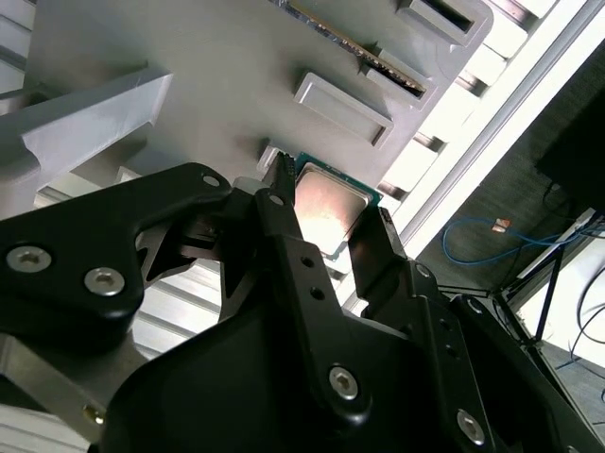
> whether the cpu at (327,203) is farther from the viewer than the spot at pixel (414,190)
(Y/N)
N
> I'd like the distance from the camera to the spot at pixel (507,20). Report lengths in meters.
0.202 m
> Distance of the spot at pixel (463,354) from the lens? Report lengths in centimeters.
8.7 cm
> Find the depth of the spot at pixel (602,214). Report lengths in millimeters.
878 mm
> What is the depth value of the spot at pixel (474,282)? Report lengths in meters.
1.361 m
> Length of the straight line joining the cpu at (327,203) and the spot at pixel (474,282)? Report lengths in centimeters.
137.5 cm
